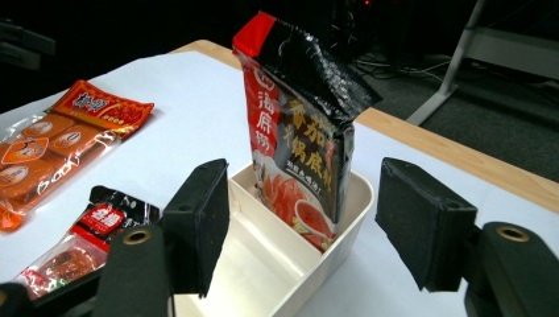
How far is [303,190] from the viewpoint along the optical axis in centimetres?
23.7

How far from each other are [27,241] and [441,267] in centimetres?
42.3

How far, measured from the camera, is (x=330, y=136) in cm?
17.7

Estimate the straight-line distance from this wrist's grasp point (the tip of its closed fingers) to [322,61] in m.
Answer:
0.08

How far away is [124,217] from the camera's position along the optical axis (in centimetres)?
33.2

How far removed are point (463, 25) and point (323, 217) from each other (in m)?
2.04

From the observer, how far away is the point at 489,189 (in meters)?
0.35

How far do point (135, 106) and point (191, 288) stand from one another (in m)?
0.49

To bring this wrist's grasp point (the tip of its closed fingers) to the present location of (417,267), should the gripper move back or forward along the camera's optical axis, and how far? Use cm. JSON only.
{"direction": "back", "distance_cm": 3.4}

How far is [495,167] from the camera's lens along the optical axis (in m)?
0.40

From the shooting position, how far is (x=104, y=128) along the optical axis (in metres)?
0.44

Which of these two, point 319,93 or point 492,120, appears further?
point 492,120

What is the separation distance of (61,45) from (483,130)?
1932mm

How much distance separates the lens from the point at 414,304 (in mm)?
263

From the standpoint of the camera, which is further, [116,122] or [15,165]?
[116,122]

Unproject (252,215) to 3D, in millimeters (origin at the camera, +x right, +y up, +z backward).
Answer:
(-29, -62, -312)

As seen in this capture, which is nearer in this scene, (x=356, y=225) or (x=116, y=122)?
(x=356, y=225)

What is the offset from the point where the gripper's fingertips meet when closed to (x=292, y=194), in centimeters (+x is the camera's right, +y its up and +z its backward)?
(0.3, -2.5, -14.1)

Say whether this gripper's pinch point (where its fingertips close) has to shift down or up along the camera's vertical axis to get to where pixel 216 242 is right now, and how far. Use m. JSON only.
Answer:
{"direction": "down", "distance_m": 0.018}

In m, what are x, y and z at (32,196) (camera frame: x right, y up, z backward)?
(-0.312, -0.048, -0.360)

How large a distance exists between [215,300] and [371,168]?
0.25 meters

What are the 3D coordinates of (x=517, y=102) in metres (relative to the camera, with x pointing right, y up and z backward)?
(1.337, 0.314, -1.594)

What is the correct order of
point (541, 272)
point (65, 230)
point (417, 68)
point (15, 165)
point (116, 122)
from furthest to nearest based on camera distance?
point (417, 68) → point (116, 122) → point (15, 165) → point (65, 230) → point (541, 272)

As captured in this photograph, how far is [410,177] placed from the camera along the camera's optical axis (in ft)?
0.28

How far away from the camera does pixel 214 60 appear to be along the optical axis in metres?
0.62

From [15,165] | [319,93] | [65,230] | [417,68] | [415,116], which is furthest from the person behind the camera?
[417,68]

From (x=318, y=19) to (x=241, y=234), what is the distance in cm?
155.8
